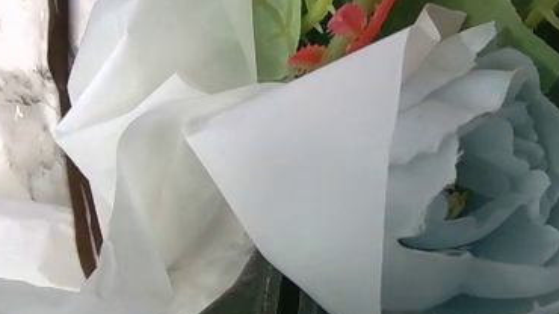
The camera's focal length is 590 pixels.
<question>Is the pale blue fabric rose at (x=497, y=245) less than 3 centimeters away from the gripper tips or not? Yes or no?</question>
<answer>No</answer>
